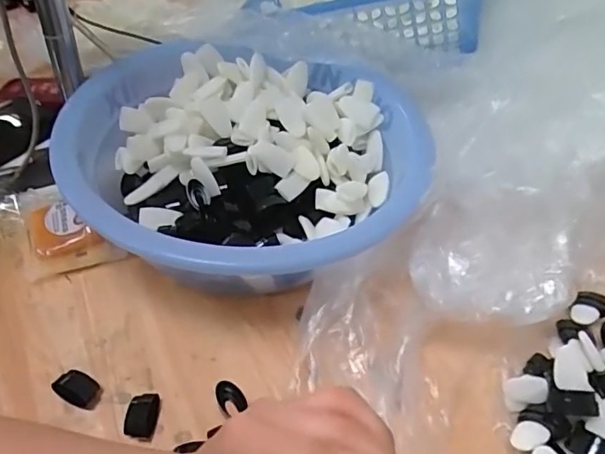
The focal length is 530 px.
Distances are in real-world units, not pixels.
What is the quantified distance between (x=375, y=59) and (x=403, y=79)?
1.75 inches

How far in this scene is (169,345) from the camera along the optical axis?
0.459 m

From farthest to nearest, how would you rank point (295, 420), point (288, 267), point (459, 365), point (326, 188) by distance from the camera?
point (326, 188), point (459, 365), point (288, 267), point (295, 420)

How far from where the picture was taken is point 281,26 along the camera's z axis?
0.589 metres

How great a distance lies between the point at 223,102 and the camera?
57.8 centimetres

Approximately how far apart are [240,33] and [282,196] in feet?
0.635

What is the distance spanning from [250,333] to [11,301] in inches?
8.86

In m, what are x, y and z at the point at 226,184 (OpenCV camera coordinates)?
(-0.081, -0.045, 0.554)

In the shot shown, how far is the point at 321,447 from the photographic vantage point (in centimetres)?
23.8

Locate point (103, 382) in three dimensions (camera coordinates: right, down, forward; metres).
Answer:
(-0.161, 0.126, 0.418)

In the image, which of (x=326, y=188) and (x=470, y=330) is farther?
(x=326, y=188)

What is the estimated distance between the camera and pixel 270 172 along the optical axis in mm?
546

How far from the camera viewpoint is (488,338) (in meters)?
0.474

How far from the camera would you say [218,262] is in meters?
0.375

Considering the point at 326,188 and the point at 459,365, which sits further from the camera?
the point at 326,188

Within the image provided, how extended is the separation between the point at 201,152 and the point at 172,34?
6.82 inches

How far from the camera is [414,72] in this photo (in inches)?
23.35

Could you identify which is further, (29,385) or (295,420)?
(29,385)

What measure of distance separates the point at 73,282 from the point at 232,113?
0.789 feet

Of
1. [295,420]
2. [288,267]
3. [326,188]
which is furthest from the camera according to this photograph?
[326,188]

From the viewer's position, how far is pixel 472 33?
23.48 inches

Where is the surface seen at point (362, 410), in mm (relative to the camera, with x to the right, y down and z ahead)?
(29, 90, 262)

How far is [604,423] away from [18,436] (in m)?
0.405
